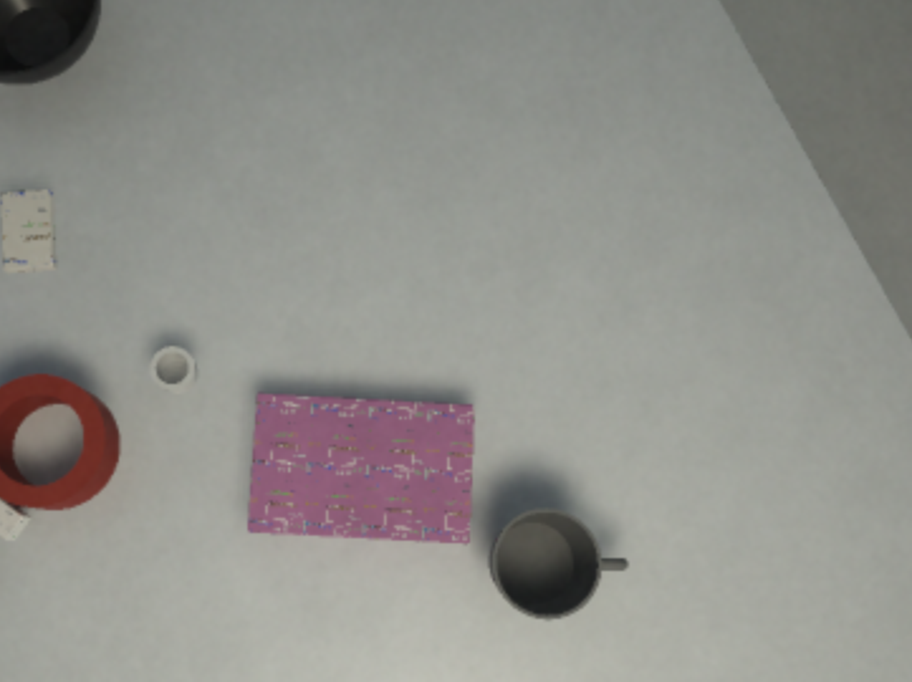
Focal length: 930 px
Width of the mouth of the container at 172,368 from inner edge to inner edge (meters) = 0.028 m
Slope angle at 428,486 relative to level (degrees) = 0°
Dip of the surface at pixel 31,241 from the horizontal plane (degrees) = 0°
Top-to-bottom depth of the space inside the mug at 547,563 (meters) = 0.064 m
